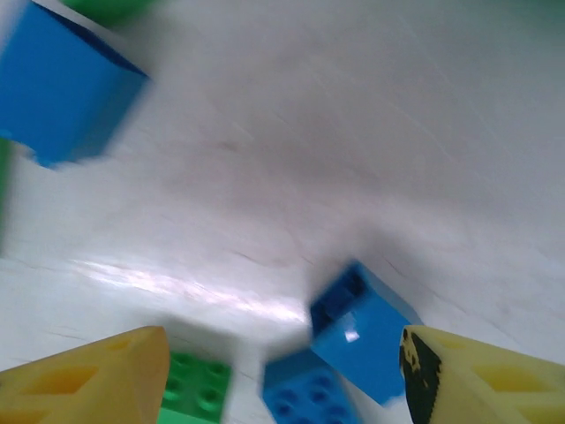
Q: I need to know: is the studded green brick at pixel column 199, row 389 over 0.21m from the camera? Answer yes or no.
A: No
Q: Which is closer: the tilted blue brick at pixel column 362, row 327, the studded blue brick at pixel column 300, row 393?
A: Going with the tilted blue brick.
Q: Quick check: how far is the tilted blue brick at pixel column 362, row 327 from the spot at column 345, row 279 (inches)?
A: Approximately 1.0in.
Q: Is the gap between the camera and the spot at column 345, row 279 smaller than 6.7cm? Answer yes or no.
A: No
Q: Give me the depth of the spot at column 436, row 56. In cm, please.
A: About 13.0cm.
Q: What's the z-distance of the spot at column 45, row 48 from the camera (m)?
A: 0.103m from the camera.
